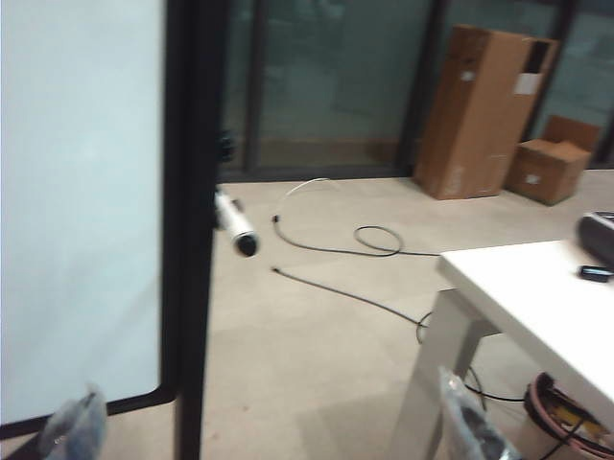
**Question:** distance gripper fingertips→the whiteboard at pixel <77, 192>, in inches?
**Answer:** 9 inches

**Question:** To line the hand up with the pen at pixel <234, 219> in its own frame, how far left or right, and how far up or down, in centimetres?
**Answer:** left: 5 centimetres, down: 7 centimetres

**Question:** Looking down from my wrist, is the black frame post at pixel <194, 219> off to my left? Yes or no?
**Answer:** yes

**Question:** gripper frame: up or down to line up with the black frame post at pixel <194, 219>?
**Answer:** down

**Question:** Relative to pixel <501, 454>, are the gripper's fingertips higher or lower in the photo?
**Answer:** higher

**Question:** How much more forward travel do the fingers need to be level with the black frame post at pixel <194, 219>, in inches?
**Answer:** 8 inches

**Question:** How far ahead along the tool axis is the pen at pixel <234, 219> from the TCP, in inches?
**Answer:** 8 inches

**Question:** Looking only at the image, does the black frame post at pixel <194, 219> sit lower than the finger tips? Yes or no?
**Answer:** no

